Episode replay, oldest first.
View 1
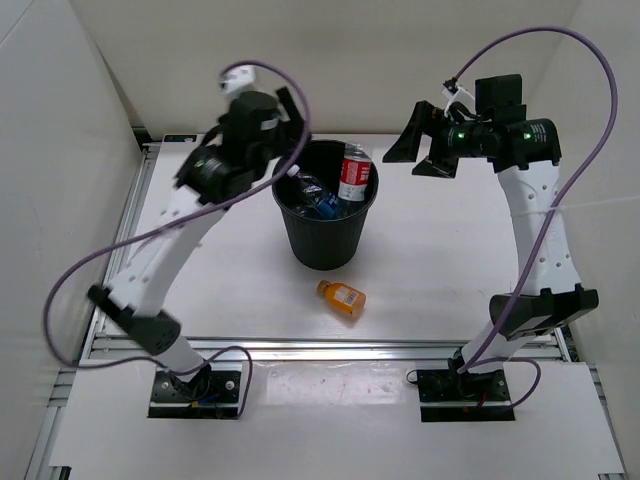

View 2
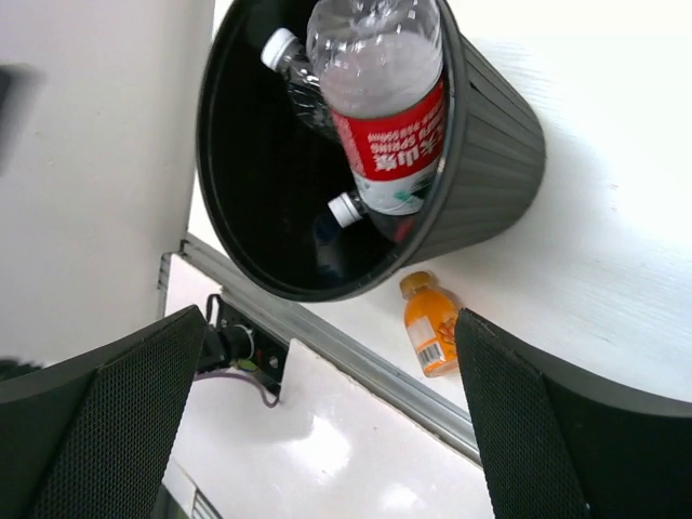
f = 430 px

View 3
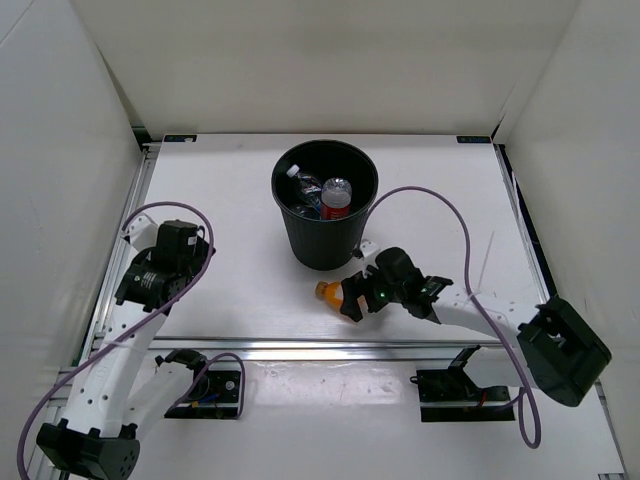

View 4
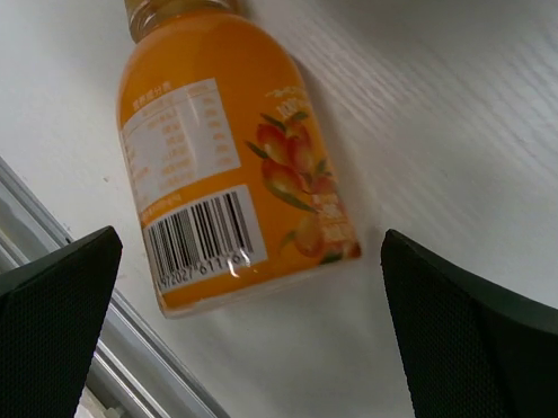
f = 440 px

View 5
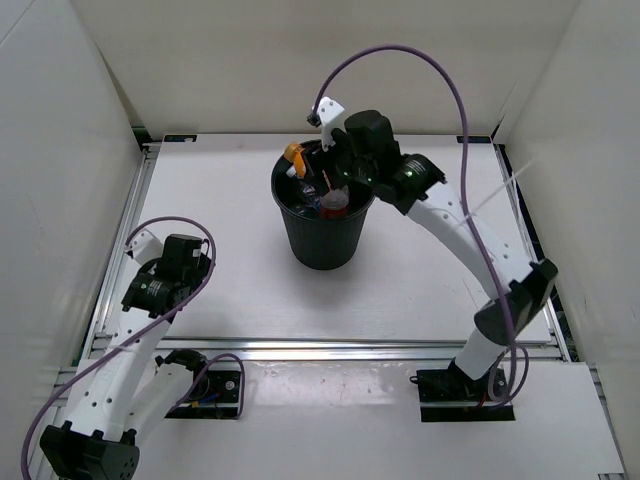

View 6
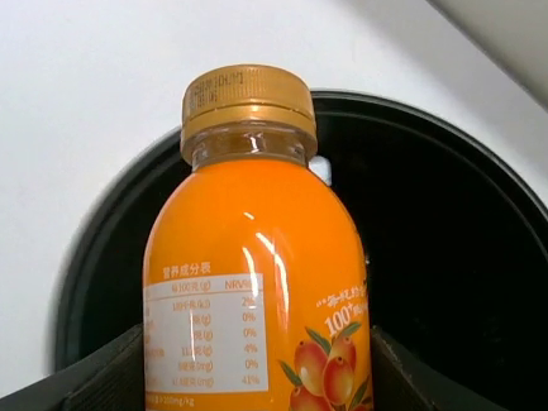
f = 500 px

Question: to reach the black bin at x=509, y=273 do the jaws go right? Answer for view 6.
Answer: Yes.

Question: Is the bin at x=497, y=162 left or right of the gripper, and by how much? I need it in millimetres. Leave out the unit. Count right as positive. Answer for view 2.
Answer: 112

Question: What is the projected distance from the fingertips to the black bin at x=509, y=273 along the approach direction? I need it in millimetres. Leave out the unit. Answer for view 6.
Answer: 82

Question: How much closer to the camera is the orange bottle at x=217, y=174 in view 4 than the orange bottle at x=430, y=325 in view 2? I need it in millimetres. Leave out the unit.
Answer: 355

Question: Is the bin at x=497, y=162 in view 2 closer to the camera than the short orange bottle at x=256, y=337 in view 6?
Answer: No.

